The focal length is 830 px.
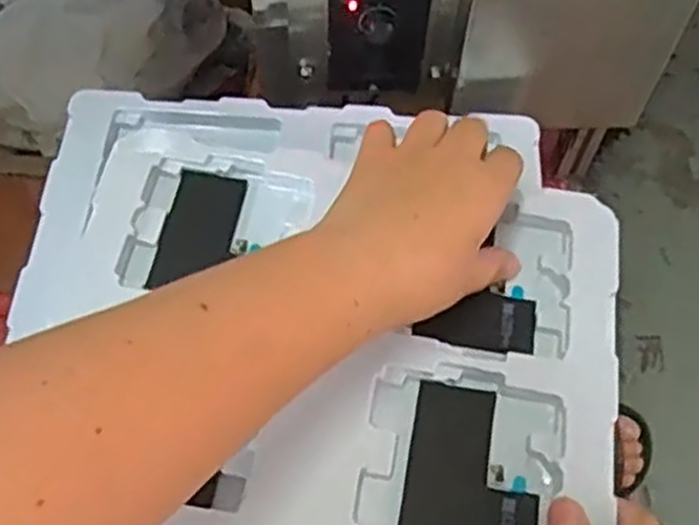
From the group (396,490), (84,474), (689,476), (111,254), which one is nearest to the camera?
(84,474)

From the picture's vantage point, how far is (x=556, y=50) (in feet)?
1.598

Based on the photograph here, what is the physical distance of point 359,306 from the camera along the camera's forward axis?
325 mm

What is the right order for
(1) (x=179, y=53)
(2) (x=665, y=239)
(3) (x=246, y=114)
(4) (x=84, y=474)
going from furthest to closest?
1. (2) (x=665, y=239)
2. (1) (x=179, y=53)
3. (3) (x=246, y=114)
4. (4) (x=84, y=474)

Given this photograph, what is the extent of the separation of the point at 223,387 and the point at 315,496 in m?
0.124

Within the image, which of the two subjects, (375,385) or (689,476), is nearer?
(375,385)

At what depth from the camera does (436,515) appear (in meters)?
0.380

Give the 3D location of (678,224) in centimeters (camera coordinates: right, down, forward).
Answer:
(47.5, -5.5, 120.9)

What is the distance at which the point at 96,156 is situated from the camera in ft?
1.552

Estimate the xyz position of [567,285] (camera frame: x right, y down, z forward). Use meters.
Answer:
(0.114, 0.012, 0.437)

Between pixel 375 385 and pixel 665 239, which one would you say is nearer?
pixel 375 385

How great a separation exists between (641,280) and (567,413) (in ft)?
2.717

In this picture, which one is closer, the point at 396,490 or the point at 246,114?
the point at 396,490

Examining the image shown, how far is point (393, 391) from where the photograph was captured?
40.6 cm

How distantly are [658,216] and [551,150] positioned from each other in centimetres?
20.9

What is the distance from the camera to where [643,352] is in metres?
1.112

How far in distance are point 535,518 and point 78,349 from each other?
225mm

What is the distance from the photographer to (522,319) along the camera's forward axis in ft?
1.402

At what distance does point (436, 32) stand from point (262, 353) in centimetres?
28.9

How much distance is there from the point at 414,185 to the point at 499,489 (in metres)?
0.145

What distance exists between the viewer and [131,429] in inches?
9.77

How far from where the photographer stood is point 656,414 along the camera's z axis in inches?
42.14

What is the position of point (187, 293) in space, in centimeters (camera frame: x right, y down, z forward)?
(-5.7, 1.1, 29.1)
